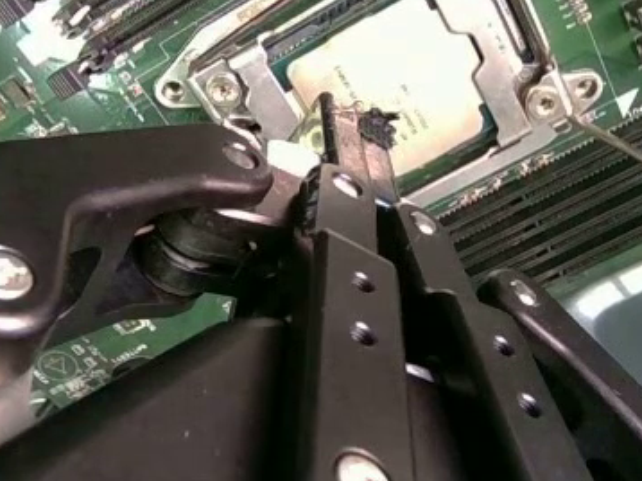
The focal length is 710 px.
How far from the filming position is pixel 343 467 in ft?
0.218

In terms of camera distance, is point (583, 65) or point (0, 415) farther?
point (583, 65)

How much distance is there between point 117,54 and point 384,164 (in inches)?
2.98

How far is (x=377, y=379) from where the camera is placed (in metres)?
0.080

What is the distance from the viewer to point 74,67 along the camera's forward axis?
0.175 meters

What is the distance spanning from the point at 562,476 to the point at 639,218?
15.4 cm

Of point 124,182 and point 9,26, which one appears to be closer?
point 124,182

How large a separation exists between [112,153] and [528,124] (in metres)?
0.123

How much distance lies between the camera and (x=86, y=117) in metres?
0.184

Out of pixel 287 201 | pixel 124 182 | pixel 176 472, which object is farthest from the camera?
pixel 287 201

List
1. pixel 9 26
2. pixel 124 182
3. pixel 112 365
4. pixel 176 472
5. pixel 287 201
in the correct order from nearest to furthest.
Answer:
pixel 176 472, pixel 124 182, pixel 287 201, pixel 9 26, pixel 112 365

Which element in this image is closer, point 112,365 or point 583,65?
point 583,65

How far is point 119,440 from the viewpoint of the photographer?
0.216 ft

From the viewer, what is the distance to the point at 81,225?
0.287 ft

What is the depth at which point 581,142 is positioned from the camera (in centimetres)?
19.8

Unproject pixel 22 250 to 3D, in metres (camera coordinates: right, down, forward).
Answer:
(-0.032, 0.001, 0.075)

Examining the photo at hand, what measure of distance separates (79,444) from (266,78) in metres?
0.125

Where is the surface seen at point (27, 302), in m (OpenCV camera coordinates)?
(-0.029, 0.006, 0.070)

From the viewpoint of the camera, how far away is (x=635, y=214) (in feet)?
0.693

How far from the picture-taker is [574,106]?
190mm

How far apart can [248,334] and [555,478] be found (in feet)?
0.121

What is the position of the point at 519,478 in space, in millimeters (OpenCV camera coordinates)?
(20, 24, 76)
